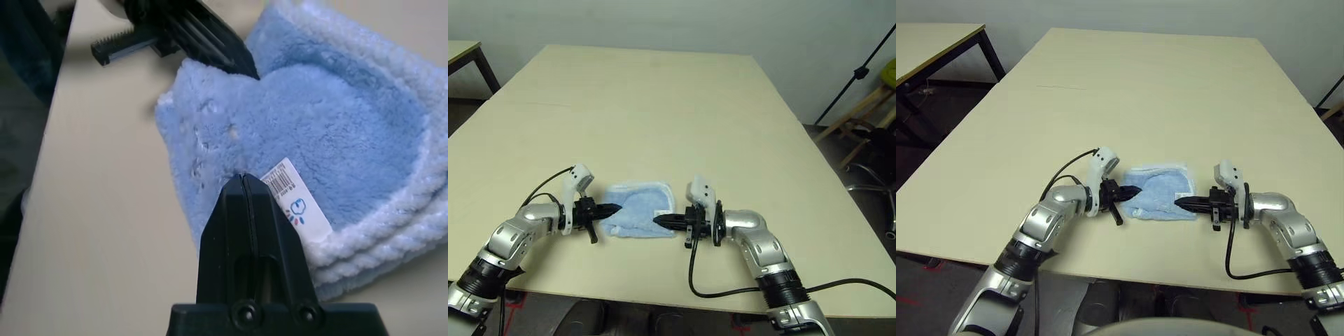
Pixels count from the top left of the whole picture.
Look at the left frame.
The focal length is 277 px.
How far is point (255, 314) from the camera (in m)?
0.062
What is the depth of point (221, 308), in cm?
6.3
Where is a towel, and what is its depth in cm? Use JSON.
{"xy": [280, 112], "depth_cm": 15.4}
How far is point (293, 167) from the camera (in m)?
0.132
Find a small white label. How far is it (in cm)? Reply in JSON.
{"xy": [298, 199], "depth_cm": 12.2}
